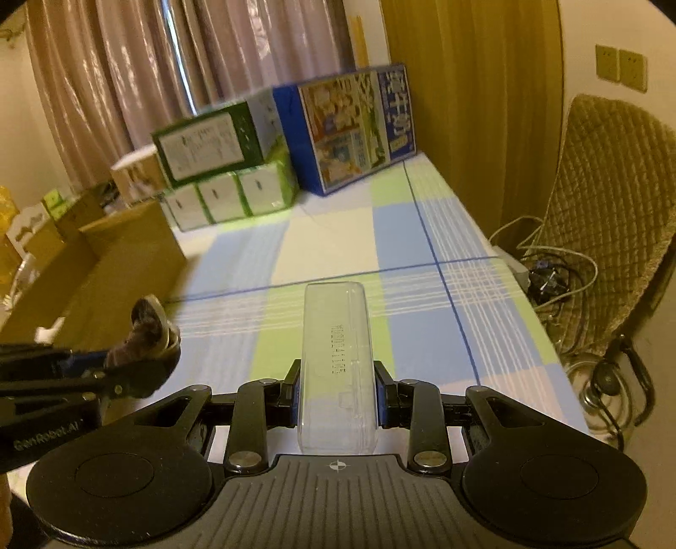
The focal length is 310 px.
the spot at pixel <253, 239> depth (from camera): 20.8 inches
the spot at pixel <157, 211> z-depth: 17.0 inches
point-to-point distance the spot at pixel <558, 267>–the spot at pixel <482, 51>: 24.2 inches
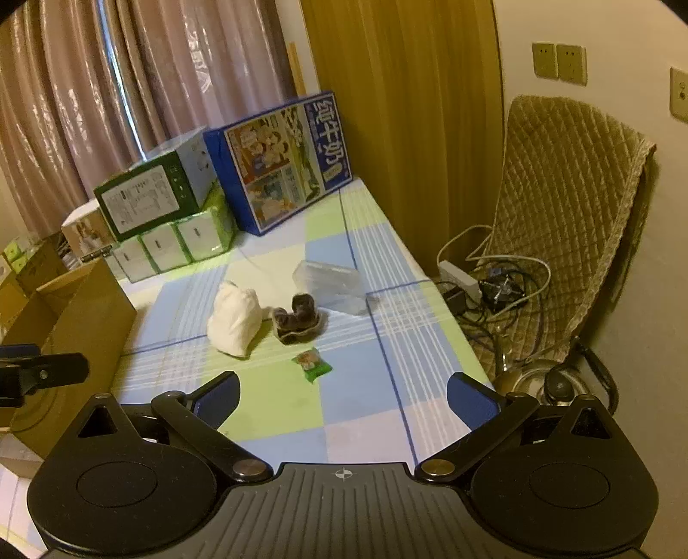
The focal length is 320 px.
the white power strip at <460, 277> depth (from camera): 30.8 inches
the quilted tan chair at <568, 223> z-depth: 22.2 inches
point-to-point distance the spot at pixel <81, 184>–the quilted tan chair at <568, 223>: 82.1 inches
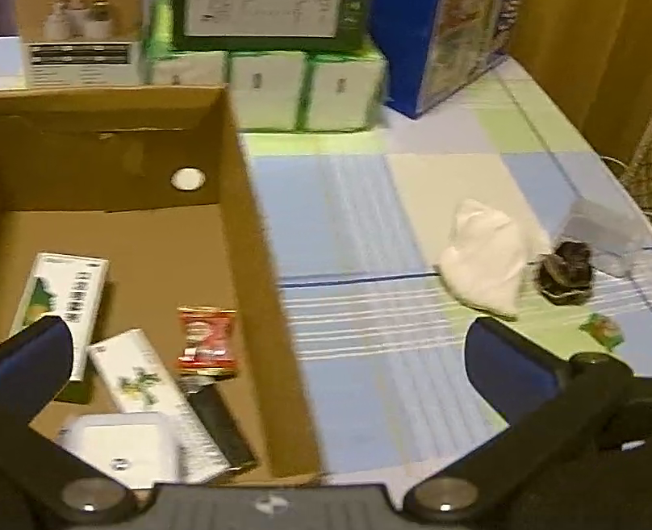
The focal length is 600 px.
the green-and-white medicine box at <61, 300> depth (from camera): 16.3 inches
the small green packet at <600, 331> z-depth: 20.0 inches
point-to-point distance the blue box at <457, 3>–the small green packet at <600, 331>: 15.6 inches
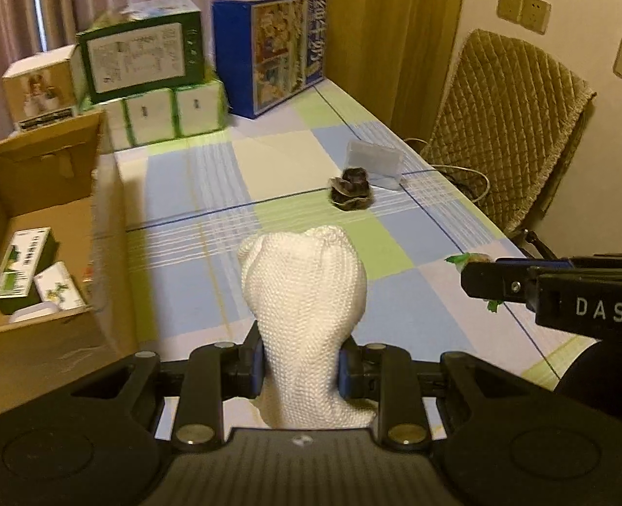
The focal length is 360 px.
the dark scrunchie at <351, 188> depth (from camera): 18.7 inches
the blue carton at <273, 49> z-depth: 23.9 inches
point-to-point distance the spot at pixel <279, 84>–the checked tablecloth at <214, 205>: 13.5 inches
